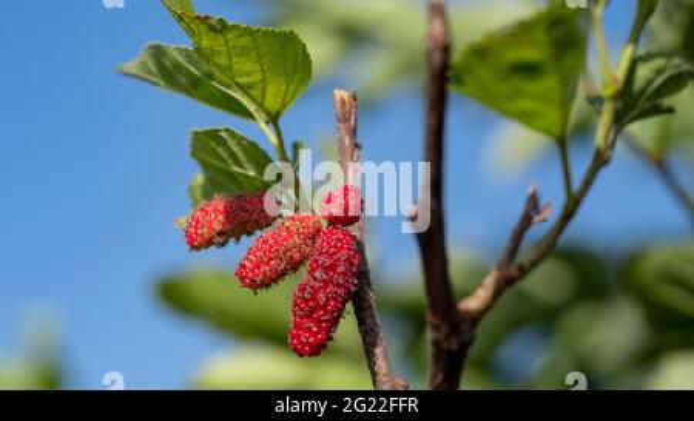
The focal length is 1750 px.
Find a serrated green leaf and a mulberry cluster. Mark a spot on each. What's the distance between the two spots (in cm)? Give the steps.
Serrated green leaf: pixel (184, 76), depth ≈ 35.5 cm
Mulberry cluster: pixel (292, 255), depth ≈ 32.4 cm
Gap across the image ≈ 4.2 cm
Depth gap = 35.5 - 32.4 = 3.1 cm
Total distance = sqrt(gap across the image^2 + depth gap^2) = sqrt(4.2^2 + 3.1^2) = 5.2 cm
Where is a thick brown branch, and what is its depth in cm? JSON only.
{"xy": [358, 229], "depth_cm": 32.4}
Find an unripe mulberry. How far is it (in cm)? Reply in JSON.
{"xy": [324, 292], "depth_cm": 31.1}
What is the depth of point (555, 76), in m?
0.345
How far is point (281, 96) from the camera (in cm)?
34.8
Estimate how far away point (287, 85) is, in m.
0.345
